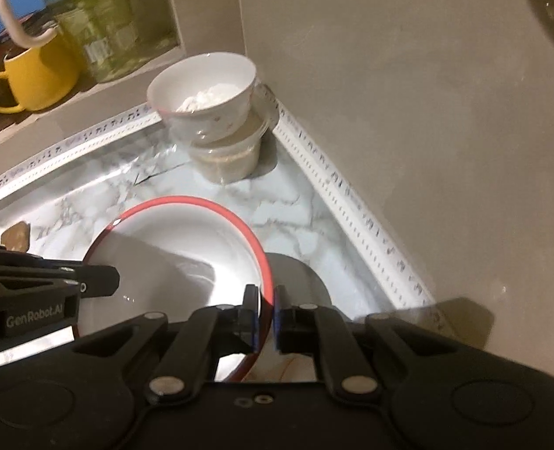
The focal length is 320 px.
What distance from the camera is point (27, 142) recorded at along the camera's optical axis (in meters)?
0.315

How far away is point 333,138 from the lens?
10.77 inches

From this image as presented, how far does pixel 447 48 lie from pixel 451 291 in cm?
15.2

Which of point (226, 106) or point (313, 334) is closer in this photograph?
point (313, 334)

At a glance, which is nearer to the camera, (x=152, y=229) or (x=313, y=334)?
(x=313, y=334)

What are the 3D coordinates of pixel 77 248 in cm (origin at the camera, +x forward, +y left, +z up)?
(34.3, 24.1, -3.0)

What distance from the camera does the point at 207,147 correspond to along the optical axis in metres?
0.321

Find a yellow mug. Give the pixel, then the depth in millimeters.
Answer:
(35, 79), 268 millimeters

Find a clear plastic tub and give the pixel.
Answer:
(230, 158)

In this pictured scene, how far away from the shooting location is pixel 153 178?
0.398m

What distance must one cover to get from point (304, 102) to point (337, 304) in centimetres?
19.3

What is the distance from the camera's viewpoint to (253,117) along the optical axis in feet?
1.091

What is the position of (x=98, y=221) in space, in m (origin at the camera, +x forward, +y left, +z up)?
(0.365, 0.223, 0.004)

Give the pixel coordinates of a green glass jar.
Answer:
(110, 17)

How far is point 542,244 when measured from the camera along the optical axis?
0.112 m

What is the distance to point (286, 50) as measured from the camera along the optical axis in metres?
0.278

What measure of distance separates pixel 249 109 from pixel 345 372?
0.299m

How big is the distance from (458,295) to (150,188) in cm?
35.7

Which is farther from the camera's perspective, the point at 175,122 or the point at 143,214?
the point at 175,122

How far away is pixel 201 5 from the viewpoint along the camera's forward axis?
0.988ft
